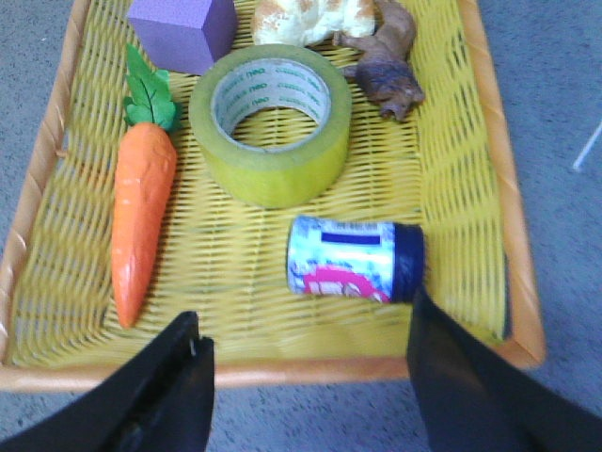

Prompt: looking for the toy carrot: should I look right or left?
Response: left

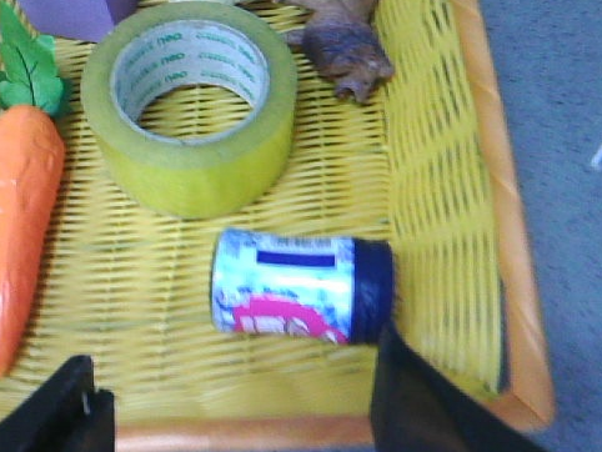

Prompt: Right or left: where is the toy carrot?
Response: left

